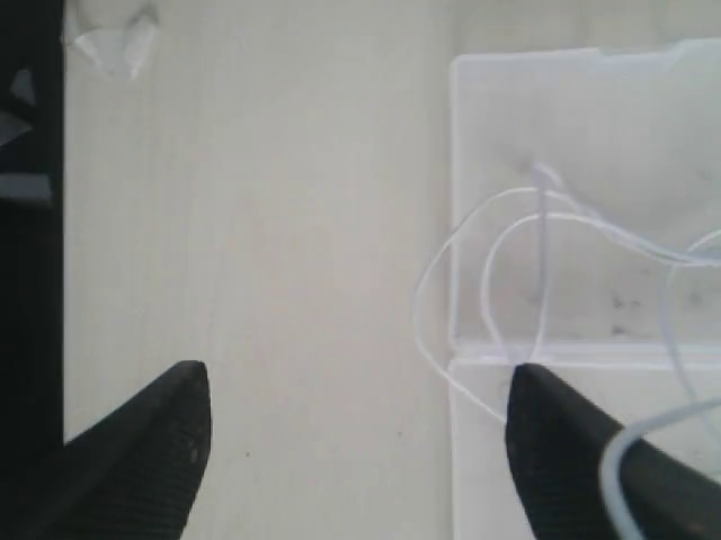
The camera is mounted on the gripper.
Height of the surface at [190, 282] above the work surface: 0.0 cm
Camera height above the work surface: 19.5 cm
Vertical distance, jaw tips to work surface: 7.7 cm
